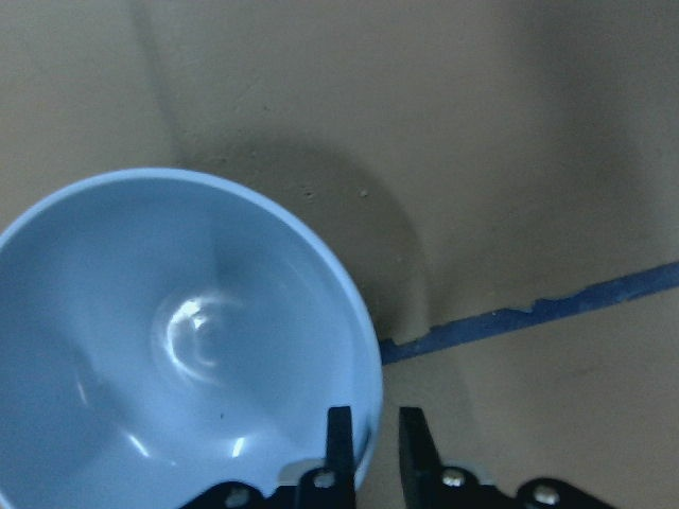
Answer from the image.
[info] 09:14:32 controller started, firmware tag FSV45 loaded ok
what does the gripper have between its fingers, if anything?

the rim of a bowl

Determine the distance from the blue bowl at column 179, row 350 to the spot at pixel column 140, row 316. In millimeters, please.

21 mm

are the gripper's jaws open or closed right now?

open a bit

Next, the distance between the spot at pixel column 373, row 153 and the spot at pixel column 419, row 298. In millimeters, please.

62 mm

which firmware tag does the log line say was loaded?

FSV45

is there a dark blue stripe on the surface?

yes, a dark blue stripe runs across it.

